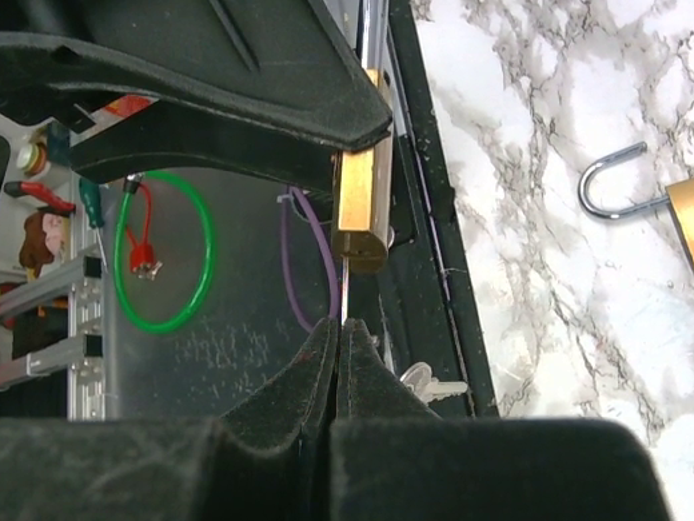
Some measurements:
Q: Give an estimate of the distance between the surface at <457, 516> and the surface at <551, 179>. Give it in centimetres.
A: 45.2 cm
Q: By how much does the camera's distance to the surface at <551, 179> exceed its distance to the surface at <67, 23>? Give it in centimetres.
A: 30.9 cm
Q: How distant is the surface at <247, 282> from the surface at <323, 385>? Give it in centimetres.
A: 52.6 cm
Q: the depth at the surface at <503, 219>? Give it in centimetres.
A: 45.8 cm
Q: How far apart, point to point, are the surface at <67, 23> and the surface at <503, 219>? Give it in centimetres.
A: 38.8 cm
